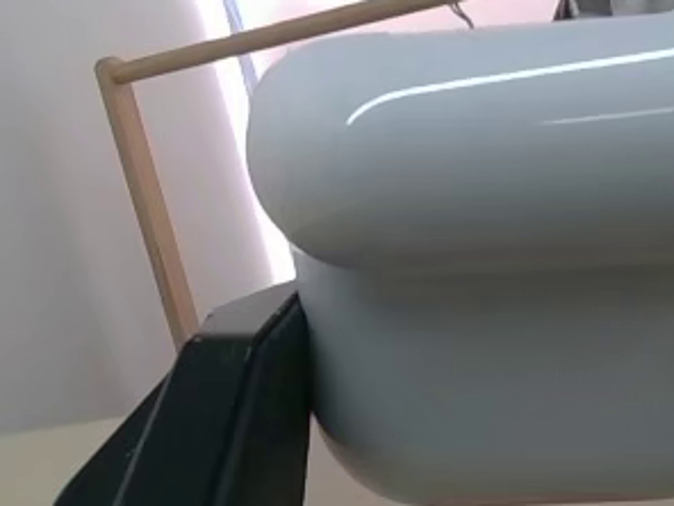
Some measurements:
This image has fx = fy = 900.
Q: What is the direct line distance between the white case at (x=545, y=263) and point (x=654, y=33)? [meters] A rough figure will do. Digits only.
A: 0.02
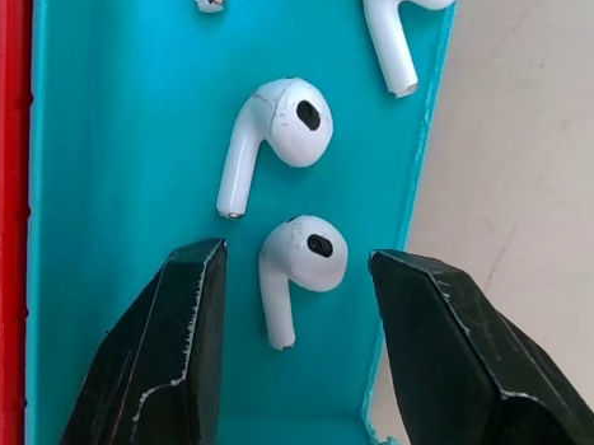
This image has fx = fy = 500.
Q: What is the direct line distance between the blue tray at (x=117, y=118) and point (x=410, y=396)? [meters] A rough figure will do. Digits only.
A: 0.07
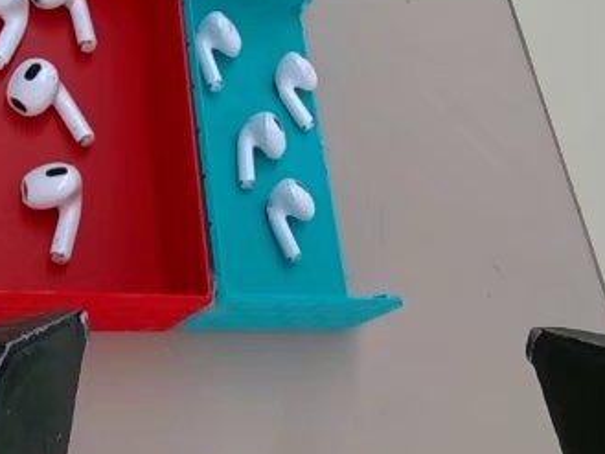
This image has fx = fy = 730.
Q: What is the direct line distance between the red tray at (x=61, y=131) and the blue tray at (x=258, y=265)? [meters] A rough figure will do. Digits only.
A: 0.08
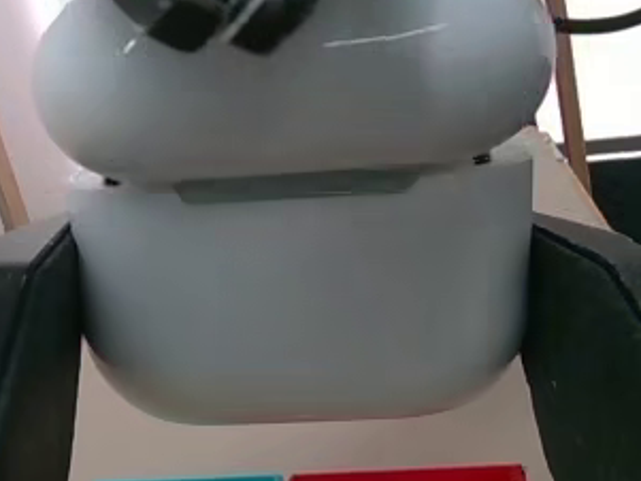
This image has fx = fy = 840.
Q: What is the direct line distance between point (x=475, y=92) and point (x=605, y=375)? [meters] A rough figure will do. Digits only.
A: 0.03
